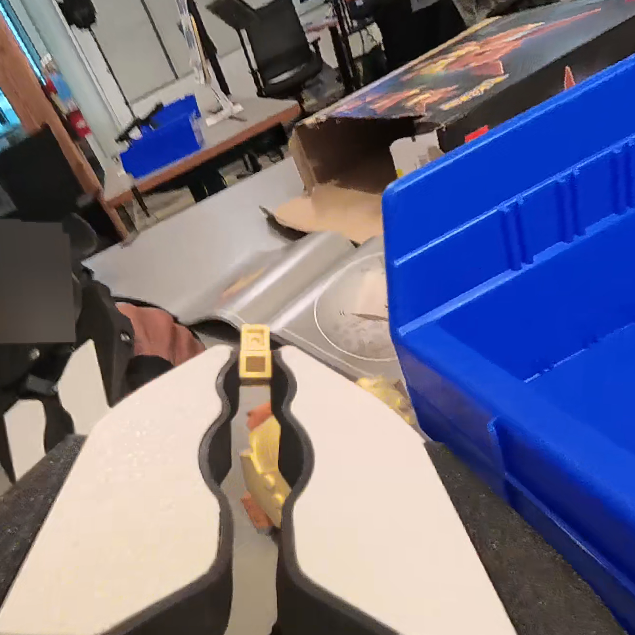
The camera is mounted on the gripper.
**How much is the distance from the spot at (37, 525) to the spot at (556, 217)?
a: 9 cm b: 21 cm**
b

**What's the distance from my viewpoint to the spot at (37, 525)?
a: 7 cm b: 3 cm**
a

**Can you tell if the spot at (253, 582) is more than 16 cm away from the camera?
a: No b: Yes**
b

